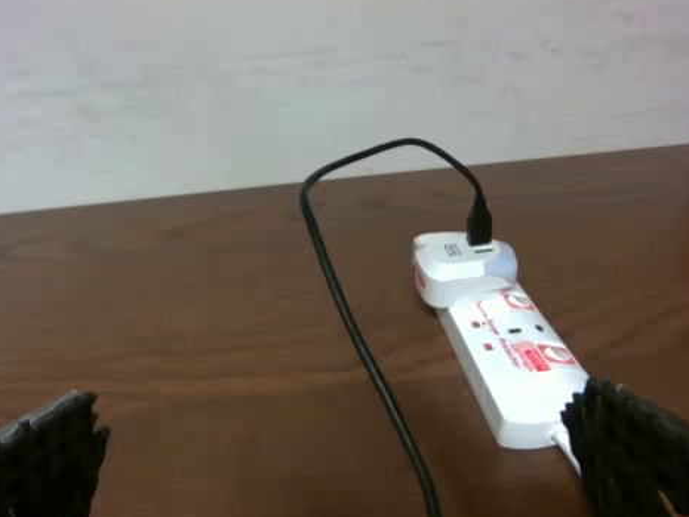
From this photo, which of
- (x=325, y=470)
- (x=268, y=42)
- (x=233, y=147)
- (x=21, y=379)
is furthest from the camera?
(x=233, y=147)

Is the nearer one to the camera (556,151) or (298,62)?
(298,62)

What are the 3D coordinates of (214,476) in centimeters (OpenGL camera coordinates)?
(-7.4, -12.4, -26.9)

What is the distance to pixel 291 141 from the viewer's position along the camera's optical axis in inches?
23.24

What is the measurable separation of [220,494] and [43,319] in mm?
252

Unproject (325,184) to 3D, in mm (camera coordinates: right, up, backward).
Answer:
(-25, 94, -611)

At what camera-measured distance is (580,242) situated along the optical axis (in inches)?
18.25

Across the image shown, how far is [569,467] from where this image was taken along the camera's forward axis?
265 millimetres

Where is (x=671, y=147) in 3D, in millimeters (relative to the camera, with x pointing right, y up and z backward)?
(433, 147, -653)

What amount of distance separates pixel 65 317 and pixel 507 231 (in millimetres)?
418

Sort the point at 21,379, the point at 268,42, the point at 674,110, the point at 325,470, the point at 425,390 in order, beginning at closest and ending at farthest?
the point at 325,470
the point at 425,390
the point at 21,379
the point at 268,42
the point at 674,110

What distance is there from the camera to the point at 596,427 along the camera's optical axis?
83 mm

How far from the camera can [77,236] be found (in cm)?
53.2

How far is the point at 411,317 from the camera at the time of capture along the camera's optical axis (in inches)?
14.94

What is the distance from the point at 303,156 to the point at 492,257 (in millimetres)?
327

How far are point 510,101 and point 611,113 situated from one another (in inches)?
5.33

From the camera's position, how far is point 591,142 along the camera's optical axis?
0.64 meters

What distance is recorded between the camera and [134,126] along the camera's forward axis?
1.828ft

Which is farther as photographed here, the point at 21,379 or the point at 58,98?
the point at 58,98

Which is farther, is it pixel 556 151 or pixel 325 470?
pixel 556 151

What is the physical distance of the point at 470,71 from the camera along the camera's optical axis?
0.57 meters

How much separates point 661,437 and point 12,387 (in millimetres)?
397

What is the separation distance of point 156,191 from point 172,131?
0.09 meters
